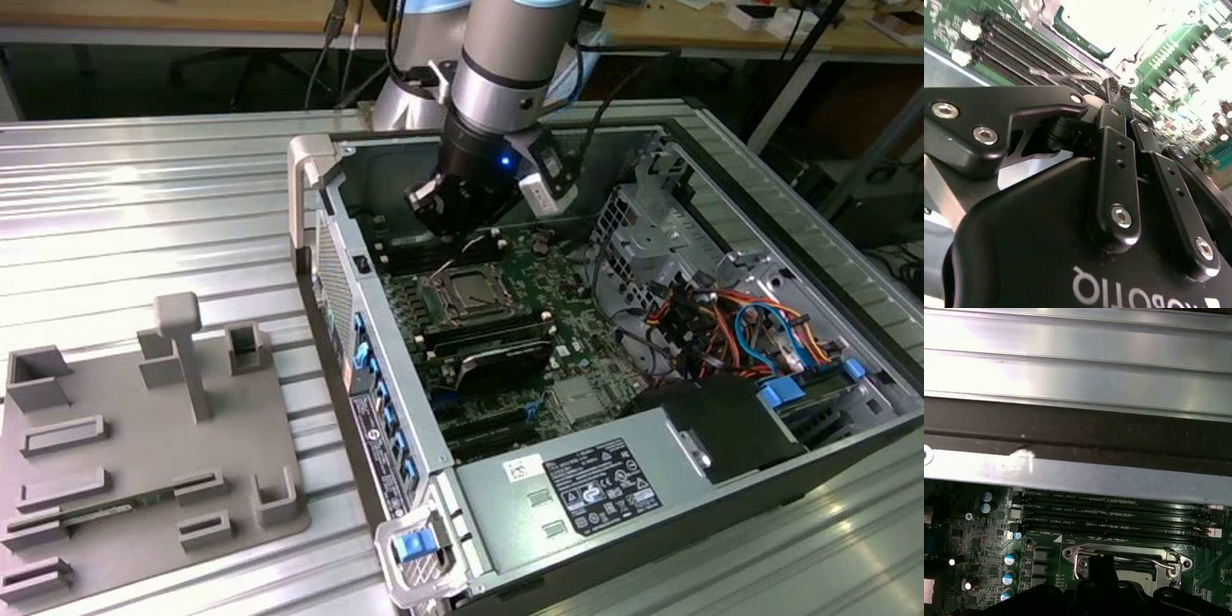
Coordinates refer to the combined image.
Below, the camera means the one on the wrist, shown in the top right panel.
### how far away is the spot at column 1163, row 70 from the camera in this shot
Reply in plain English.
Looking through the camera, the spot at column 1163, row 70 is about 17.8 centimetres away.

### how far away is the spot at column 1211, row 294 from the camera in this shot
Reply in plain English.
Looking through the camera, the spot at column 1211, row 294 is about 7.1 centimetres away.

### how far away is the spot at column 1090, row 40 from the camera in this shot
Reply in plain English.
Looking through the camera, the spot at column 1090, row 40 is about 16.2 centimetres away.

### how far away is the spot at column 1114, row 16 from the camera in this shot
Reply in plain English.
Looking through the camera, the spot at column 1114, row 16 is about 15.2 centimetres away.

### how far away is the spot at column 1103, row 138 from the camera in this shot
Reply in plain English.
Looking through the camera, the spot at column 1103, row 138 is about 10.0 centimetres away.

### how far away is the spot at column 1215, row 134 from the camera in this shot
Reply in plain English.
Looking through the camera, the spot at column 1215, row 134 is about 21.0 centimetres away.

